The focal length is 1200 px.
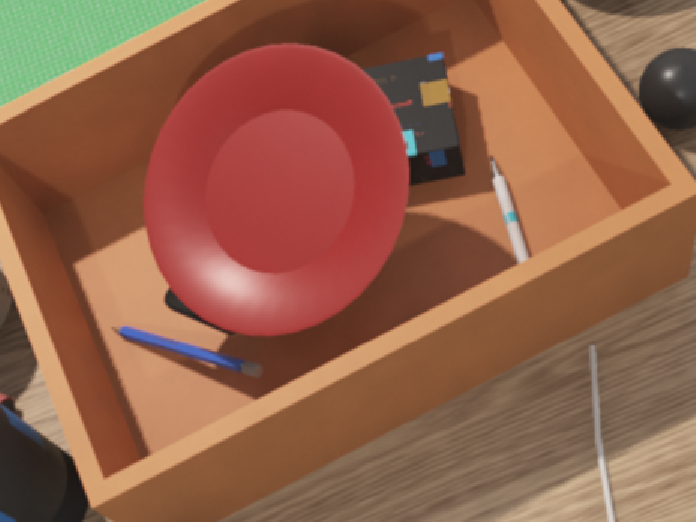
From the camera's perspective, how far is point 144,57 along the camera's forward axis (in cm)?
83.5

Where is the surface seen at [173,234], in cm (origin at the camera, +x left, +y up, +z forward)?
(11.6, 1.7, 79.1)

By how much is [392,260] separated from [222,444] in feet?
0.71

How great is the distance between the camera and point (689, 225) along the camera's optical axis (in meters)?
0.74

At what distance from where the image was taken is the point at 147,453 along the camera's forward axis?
82.5cm

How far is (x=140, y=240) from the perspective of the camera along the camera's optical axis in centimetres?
90.0

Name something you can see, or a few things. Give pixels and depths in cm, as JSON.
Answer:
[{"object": "plate", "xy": [276, 189], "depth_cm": 77.4}, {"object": "ball", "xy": [681, 89], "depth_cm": 81.3}]

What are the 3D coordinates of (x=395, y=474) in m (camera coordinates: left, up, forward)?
(-0.031, -0.141, 0.789)

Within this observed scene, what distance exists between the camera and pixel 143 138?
0.91 meters

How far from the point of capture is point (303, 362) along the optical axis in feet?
2.73

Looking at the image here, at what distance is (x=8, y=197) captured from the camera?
83.1 cm

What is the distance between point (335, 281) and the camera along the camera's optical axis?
2.429 ft
